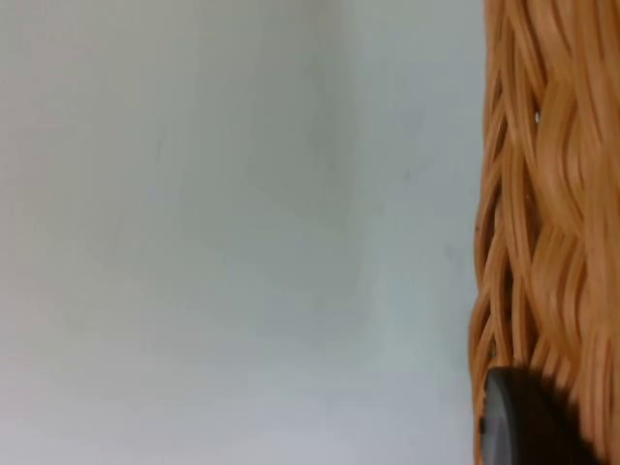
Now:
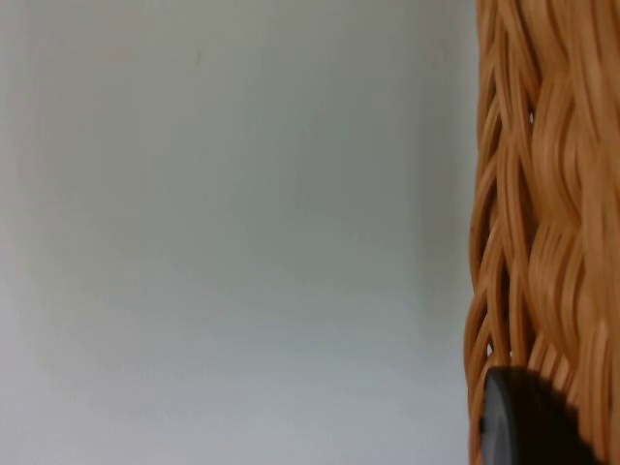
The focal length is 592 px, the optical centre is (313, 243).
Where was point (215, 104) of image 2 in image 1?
[95, 364]
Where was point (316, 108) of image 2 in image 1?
[194, 335]
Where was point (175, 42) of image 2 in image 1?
[45, 321]
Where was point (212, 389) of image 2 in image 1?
out of view
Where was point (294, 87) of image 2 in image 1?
[169, 323]
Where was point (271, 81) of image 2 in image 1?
[146, 325]
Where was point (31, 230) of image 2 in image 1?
out of view
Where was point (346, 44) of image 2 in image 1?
[210, 269]
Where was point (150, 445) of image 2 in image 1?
out of view
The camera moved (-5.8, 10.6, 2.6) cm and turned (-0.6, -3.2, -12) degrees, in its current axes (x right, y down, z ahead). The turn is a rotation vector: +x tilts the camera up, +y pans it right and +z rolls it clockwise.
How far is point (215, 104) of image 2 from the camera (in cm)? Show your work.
In image 1: (95, 364)
Lens distortion: small
Corrected for the turn = (95, 364) rotated by (0.6, 3.2, 12) degrees = (113, 312)
Shift in y = 312 - 104 = 208 px
Pixels from centre = 312 - 243 = 69 px
Depth = (focal length · move down - pixels from centre · move ahead) / shift = (592 · 10.6 - 69 · 2.6) / 208 = (6275.2 - 179.4) / 208 = 6095.8 / 208 = 29.3 cm
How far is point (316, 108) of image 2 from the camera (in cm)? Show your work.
In image 1: (194, 335)
Lens distortion: small
Corrected for the turn = (194, 335) rotated by (0.6, 3.2, 12) degrees = (212, 305)
Shift in y = 305 - 108 = 197 px
Pixels from centre = 305 - 243 = 62 px
Depth = (focal length · move down - pixels from centre · move ahead) / shift = (592 · 10.6 - 62 · 2.6) / 197 = (6275.2 - 161.2) / 197 = 6114 / 197 = 31.0 cm
